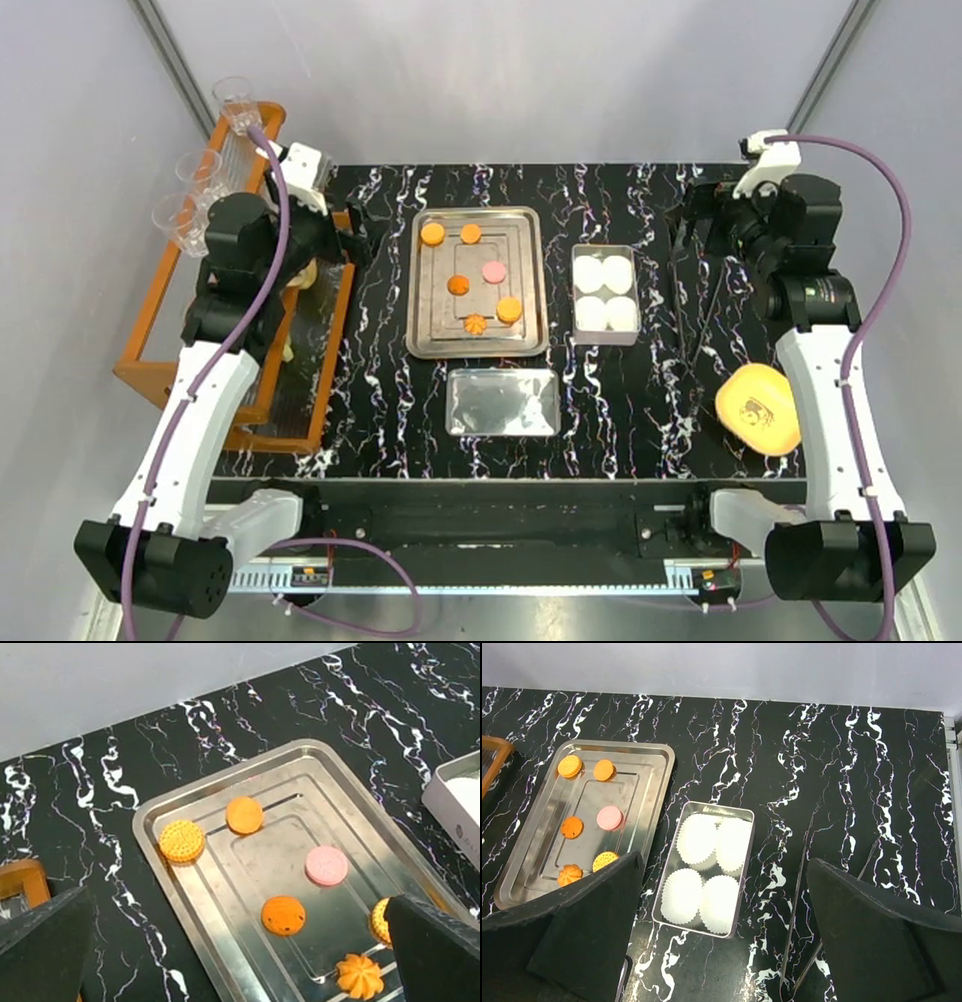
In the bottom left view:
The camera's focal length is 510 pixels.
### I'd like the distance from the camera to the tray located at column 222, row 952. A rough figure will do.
19 inches.

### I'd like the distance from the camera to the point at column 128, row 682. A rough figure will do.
24 inches.

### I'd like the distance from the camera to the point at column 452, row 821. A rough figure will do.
22 inches.

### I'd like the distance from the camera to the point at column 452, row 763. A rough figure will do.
22 inches.

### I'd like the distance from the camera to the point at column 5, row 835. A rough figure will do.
22 inches.

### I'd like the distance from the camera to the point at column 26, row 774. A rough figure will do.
24 inches.

